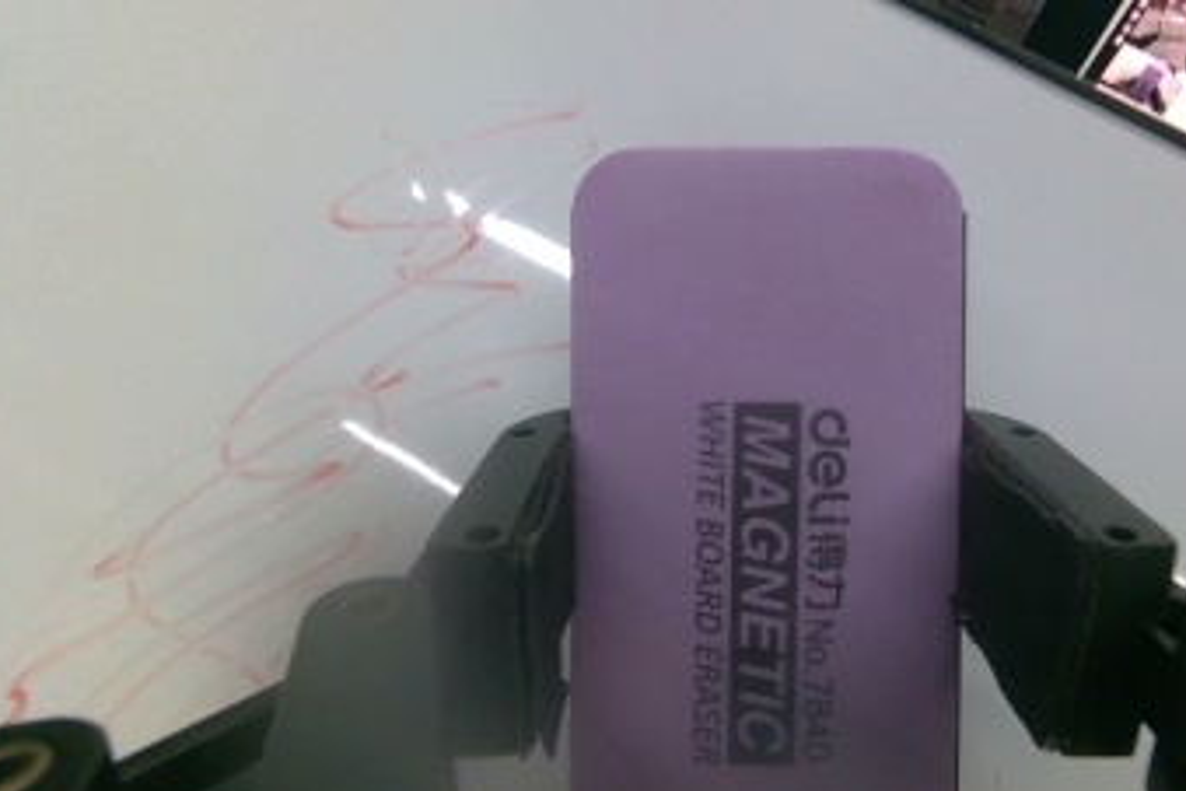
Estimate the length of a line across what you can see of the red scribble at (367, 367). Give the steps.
True size ≈ 13.8 cm
Opposite edges: (85, 684), (576, 133)
Size in pixels = √((576 - 85)² + (684 - 133)²) = 738 px
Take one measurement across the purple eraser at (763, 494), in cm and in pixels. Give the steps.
True size ≈ 4.3 cm
Opposite edges: (580, 494), (958, 496)
Size in pixels = √((958 - 580)² + (496 - 494)²) = 378 px
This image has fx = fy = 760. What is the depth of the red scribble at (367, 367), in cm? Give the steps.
Distance = focal length × true size / size in pixels = 760 × 13.8 / 738 = 14.2 cm
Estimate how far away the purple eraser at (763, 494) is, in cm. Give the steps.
Distance = focal length × true size / size in pixels = 760 × 4.3 / 378 = 8.6 cm
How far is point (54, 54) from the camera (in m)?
0.161
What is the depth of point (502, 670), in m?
0.069
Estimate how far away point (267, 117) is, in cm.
15.6
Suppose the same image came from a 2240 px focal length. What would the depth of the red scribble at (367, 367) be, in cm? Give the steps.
Distance = focal length × true size / size in pixels = 2240 × 13.8 / 738 = 41.9 cm
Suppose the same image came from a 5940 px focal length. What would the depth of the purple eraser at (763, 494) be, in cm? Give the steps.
Distance = focal length × true size / size in pixels = 5940 × 4.3 / 378 = 67.6 cm
